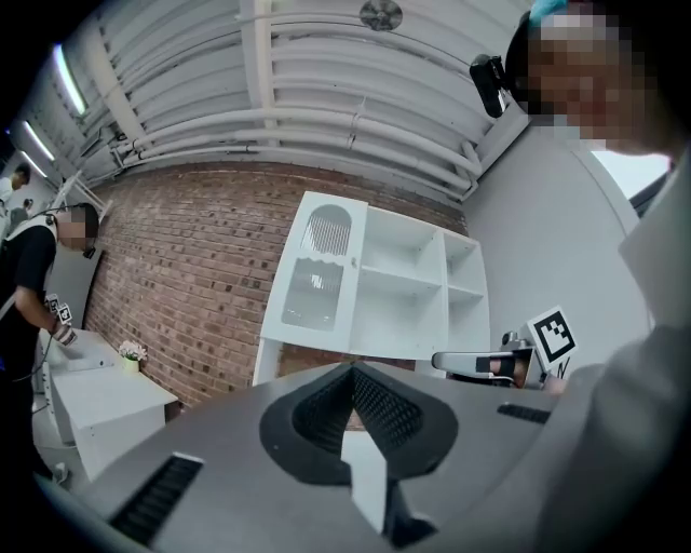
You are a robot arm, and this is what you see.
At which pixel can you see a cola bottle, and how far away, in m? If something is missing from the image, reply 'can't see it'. can't see it
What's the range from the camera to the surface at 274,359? about 0.627 m
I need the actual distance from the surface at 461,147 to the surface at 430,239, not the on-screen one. about 1.116 m
